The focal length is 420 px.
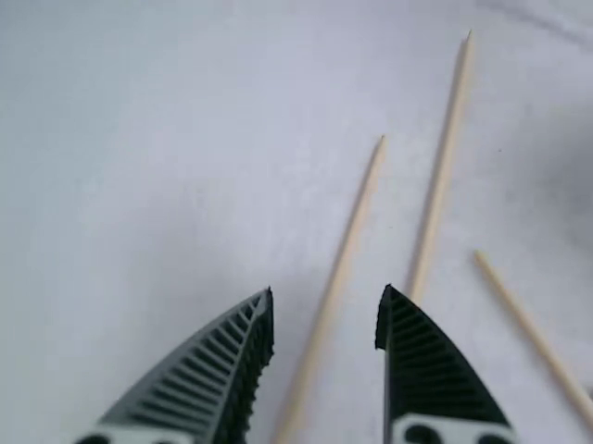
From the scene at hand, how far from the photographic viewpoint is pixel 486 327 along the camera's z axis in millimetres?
170

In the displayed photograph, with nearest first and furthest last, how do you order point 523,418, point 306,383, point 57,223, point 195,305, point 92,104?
1. point 523,418
2. point 306,383
3. point 195,305
4. point 57,223
5. point 92,104

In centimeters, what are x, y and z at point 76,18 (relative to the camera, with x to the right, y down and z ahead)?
(-19.7, -18.3, 37.3)

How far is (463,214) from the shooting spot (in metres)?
0.195

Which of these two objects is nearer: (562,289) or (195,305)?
(562,289)

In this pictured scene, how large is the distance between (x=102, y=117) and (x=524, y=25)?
276mm

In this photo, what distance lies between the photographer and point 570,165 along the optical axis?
192 millimetres

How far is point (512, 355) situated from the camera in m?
0.163

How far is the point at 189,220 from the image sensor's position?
0.235m

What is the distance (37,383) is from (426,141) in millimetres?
234

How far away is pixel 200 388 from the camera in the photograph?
0.086 m

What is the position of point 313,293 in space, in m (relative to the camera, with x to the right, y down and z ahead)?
(0.008, 0.033, 0.196)

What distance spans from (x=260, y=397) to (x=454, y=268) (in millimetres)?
101

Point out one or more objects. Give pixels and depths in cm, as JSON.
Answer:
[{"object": "loose chopstick", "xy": [342, 268], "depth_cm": 19.8}]

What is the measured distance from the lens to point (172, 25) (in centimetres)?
32.8

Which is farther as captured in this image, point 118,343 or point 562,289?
point 118,343

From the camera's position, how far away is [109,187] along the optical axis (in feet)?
0.865

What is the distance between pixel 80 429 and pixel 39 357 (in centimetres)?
4.9
